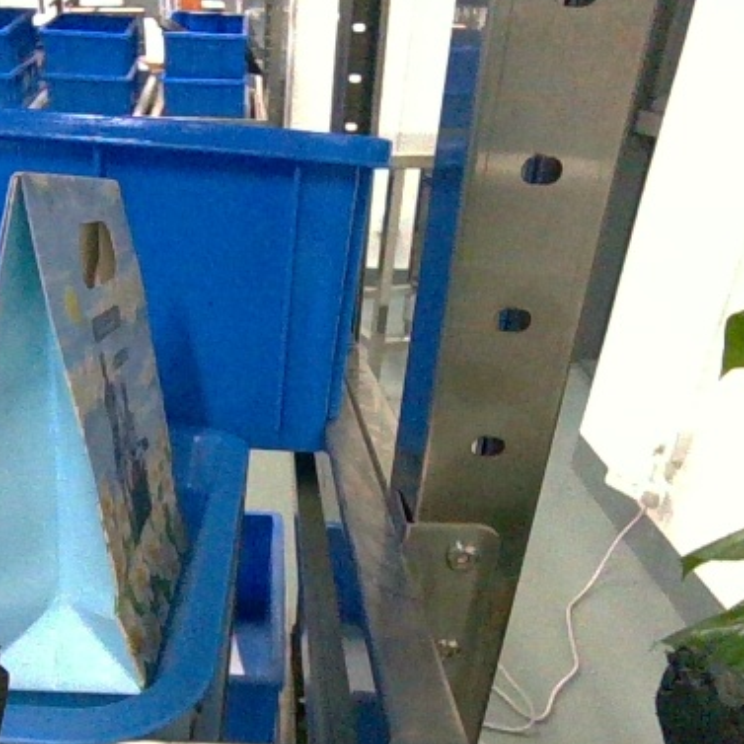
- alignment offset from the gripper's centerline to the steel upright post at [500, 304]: right by 7.6 cm and down by 2.2 cm
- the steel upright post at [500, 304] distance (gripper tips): 22.5 cm
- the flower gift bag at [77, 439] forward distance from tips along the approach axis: 15.2 cm
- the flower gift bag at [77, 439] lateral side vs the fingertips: left
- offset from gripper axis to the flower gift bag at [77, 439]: left by 7.1 cm and down by 4.9 cm
